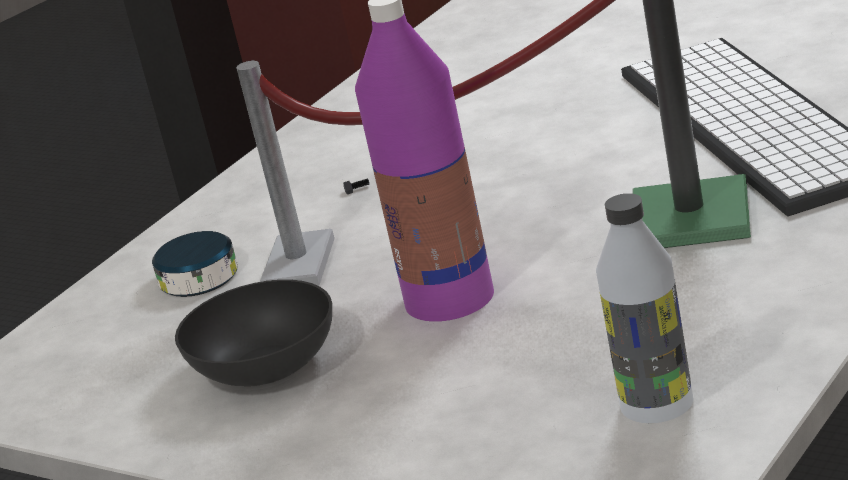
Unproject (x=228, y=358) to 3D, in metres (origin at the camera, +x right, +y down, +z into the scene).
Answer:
(-0.186, 0.113, 1.841)

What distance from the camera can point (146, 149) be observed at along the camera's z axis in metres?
4.39

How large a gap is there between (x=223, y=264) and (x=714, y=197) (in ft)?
1.65

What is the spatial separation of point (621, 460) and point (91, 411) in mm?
531

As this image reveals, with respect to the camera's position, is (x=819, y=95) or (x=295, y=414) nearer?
(x=295, y=414)

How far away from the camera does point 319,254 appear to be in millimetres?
1977

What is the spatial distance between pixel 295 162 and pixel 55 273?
5.828 ft

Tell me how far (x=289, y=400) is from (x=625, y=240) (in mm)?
382

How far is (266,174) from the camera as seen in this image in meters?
1.94

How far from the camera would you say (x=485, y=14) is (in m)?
2.54

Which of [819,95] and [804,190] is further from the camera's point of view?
[819,95]

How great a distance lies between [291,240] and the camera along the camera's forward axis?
196.9 centimetres

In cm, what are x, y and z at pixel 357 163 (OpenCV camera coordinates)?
(-7.6, -8.7, 219.7)

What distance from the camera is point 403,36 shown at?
173.3 centimetres

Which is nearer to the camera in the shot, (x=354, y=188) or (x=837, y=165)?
(x=837, y=165)

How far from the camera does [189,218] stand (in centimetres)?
215.4

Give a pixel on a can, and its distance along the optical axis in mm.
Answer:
(195,263), 1969 mm

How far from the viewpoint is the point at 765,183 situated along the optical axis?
1.92 m
